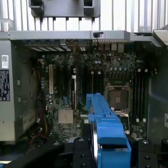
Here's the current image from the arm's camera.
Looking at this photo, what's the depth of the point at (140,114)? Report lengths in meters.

About 0.443 meters from the camera.

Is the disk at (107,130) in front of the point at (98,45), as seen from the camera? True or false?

True.

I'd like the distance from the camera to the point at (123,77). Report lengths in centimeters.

Its depth is about 43.3 centimeters.

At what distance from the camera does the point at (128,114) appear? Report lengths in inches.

It's roughly 17.4 inches from the lens.

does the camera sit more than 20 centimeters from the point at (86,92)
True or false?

True.

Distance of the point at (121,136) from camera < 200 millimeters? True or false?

True.

